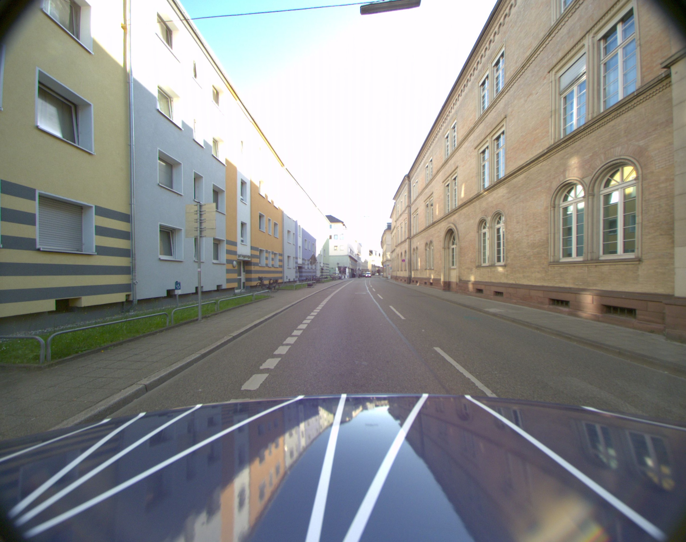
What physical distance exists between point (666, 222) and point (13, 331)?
14.6 meters

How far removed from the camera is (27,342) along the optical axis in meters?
5.03

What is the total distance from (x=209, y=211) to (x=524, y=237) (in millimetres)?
11876

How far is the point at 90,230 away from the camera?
661 cm

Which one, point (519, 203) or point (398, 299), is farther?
point (398, 299)

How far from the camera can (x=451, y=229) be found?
1792 cm

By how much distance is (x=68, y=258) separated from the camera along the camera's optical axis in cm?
603

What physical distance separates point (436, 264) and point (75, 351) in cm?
2163

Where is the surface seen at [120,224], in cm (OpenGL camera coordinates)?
(-697, 152, -749)

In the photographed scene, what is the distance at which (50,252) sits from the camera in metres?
5.93

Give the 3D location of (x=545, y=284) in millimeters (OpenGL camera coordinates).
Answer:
(7519, -407, -9008)

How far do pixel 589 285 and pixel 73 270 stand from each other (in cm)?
1444

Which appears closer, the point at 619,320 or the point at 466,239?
the point at 619,320

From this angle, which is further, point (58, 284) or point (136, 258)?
point (136, 258)

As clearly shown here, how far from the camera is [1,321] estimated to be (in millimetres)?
4889

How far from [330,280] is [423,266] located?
1815cm

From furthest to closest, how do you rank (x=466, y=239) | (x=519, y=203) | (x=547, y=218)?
(x=466, y=239) > (x=519, y=203) > (x=547, y=218)

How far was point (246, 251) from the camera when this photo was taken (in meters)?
16.1

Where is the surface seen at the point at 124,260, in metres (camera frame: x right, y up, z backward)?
(-6.96, 0.43, -7.63)

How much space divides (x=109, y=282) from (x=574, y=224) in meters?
14.6

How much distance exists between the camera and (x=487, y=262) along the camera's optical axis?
43.8 feet

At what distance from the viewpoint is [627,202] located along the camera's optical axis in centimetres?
656

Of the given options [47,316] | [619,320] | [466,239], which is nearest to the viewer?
[47,316]
